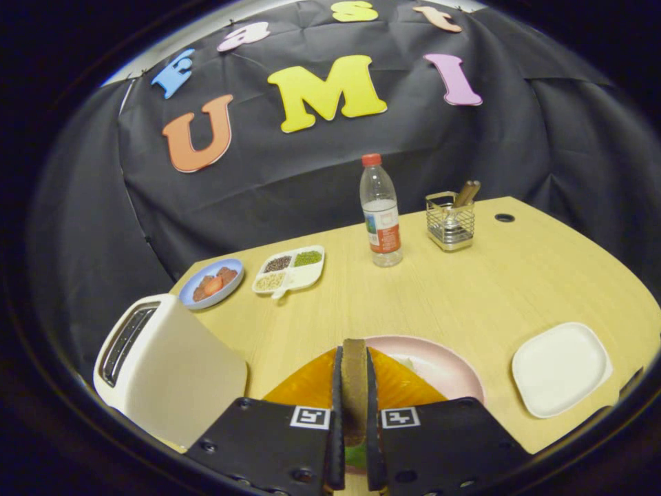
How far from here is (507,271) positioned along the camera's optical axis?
0.30 meters

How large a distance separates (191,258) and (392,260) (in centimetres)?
81.4

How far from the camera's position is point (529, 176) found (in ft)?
1.94

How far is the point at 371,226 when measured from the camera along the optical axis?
0.39 metres

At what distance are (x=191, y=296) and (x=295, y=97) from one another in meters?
0.76

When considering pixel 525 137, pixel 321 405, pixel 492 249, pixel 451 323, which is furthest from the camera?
pixel 525 137

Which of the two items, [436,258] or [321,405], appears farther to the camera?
[436,258]

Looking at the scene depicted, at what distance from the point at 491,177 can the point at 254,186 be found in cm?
88.5

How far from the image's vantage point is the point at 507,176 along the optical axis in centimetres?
62.8

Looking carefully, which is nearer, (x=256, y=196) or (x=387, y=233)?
(x=387, y=233)

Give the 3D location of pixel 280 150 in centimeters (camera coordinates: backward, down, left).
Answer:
(-65.6, -36.7, 17.6)

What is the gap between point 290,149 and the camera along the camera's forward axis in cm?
65.6

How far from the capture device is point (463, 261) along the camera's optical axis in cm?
37.1

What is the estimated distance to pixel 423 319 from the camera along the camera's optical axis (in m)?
0.28

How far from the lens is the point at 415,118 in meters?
0.58

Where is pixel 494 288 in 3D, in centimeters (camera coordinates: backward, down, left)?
(-28.0, 7.6, -26.2)

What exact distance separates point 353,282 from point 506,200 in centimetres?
66.2

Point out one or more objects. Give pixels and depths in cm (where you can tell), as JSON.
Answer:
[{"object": "toaster", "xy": [162, 365]}, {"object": "water bottle", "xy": [381, 213]}, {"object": "divided dish", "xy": [289, 270], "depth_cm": 47.3}, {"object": "wire utensil holder", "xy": [450, 222]}, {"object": "wooden table", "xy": [465, 288], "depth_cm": 30.4}]
